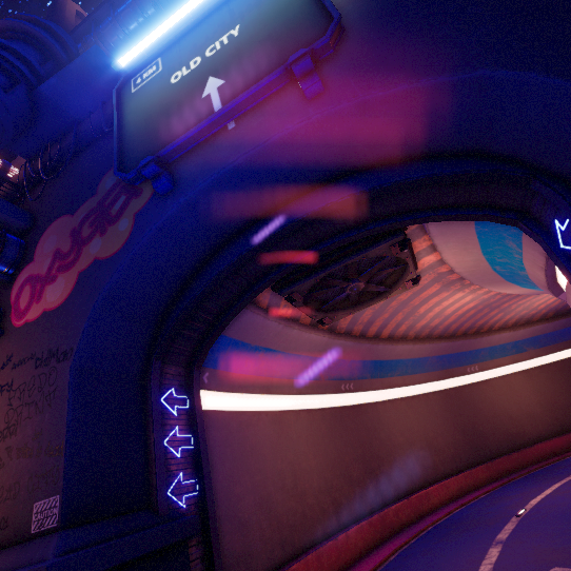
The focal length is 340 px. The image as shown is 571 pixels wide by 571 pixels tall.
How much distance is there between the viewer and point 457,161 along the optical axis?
30.2ft

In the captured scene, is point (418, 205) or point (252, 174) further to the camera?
point (418, 205)

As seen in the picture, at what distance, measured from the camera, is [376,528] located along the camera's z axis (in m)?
18.6

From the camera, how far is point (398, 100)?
8.08 metres

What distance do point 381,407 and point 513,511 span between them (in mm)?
9965

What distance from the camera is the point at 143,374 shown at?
453 inches

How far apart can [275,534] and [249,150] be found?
1516cm

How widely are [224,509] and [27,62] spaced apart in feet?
61.4

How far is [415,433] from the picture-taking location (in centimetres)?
2631

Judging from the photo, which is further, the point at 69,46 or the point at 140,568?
the point at 69,46

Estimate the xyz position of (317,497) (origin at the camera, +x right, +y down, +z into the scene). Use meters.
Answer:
(1.69, 11.09, 17.46)

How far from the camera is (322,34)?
28.2 feet

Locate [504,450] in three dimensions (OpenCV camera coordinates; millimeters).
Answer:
(19209, 14496, 29196)

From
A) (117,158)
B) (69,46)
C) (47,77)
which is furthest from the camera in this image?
(69,46)

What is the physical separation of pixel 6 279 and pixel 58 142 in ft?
20.1

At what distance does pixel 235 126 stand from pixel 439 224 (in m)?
8.01

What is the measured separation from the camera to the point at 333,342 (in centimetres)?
2125

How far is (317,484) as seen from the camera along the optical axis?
18.0m

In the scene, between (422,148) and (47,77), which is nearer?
(422,148)

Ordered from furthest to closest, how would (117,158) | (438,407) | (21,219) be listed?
1. (438,407)
2. (21,219)
3. (117,158)

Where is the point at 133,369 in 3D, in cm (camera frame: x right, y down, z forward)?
(-500, 277, 1114)

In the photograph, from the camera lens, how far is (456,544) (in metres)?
14.9

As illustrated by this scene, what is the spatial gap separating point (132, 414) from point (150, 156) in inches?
306
